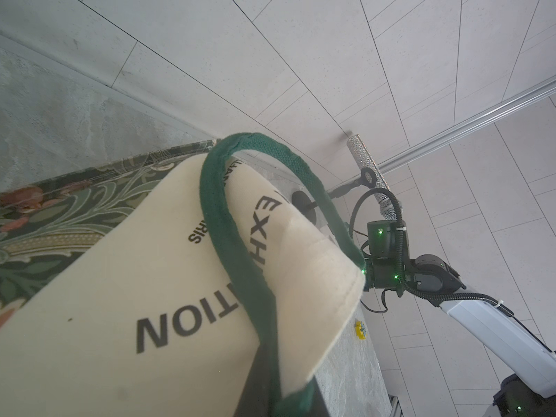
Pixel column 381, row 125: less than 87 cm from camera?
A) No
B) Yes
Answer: B
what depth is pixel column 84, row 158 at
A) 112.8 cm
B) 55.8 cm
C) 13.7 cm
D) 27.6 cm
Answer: D
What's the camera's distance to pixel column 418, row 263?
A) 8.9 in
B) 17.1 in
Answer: B
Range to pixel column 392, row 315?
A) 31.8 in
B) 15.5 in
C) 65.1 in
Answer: A
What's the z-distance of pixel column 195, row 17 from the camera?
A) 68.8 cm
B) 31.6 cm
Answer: B
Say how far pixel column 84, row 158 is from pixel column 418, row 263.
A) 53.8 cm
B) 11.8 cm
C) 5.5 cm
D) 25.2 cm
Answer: A
